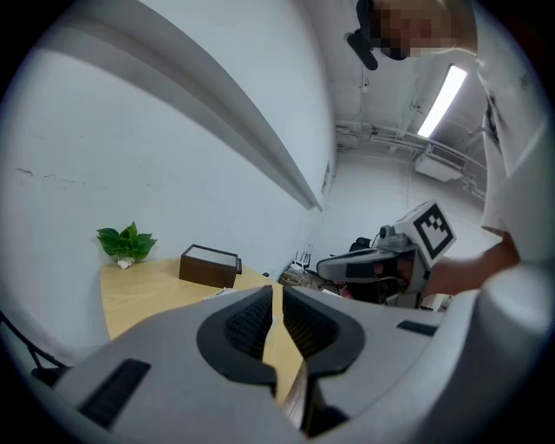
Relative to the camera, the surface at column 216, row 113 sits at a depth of 483 millimetres.
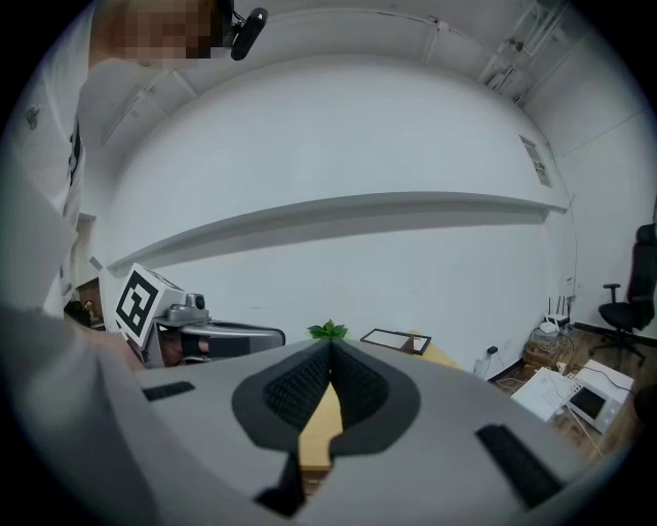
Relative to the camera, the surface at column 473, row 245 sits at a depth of 820 millimetres.
